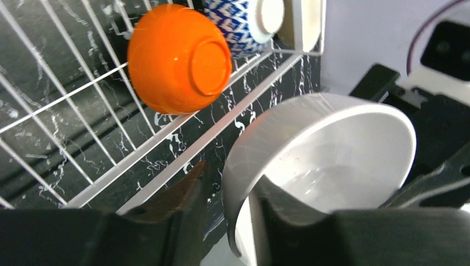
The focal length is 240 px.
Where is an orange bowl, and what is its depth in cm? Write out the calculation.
Position in the image: (178, 52)
Edge pixels: (128, 59), (230, 59)
Size in the image = 230 - 128 = 102 px
Physical size: about 9.9 cm
Depth = focal length * physical size / size in the image = 240 * 9.9 / 102 = 23.3 cm
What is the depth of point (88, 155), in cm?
26.5
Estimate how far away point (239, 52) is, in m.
0.306
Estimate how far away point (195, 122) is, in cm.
37.8
